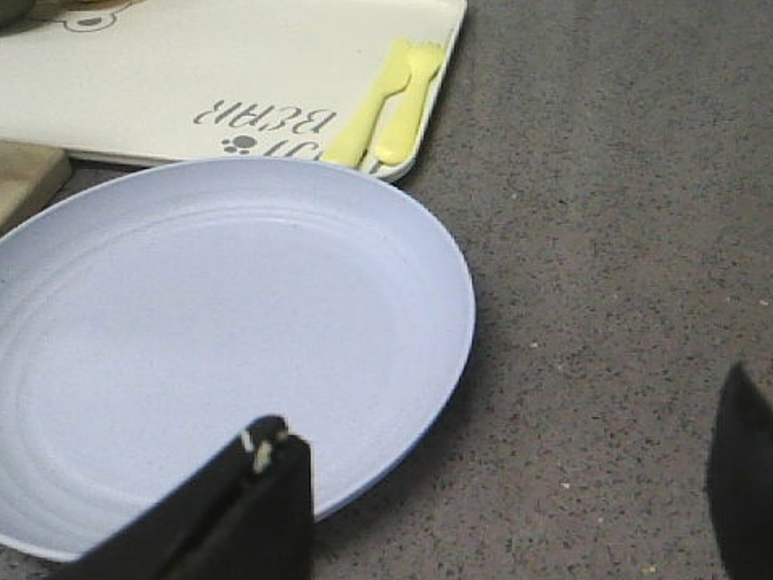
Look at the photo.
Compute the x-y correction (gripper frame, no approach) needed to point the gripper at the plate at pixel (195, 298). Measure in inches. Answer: left: 5.8 inches / down: 3.4 inches
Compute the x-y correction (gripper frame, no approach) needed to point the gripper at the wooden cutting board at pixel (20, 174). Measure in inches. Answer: left: 10.1 inches / down: 1.7 inches
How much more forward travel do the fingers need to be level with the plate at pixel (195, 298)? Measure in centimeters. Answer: approx. 25.2 centimeters
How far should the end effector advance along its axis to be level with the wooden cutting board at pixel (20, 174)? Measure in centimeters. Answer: approx. 31.5 centimeters
